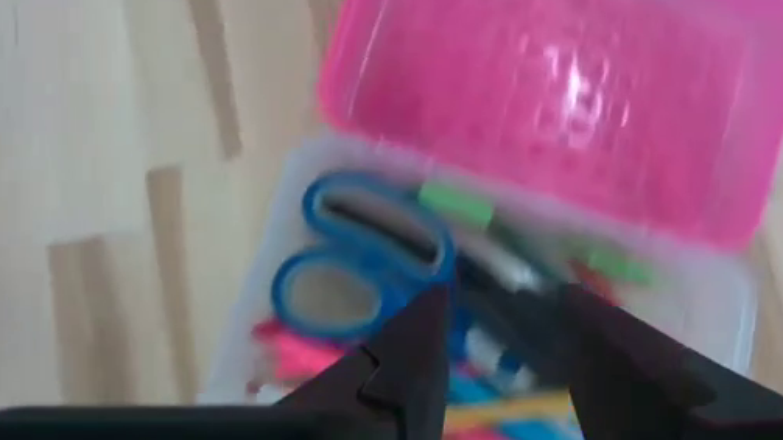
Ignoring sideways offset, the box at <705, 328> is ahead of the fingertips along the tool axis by 5.1 in.
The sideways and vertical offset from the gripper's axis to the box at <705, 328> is 4.6 in right and 3.6 in down.
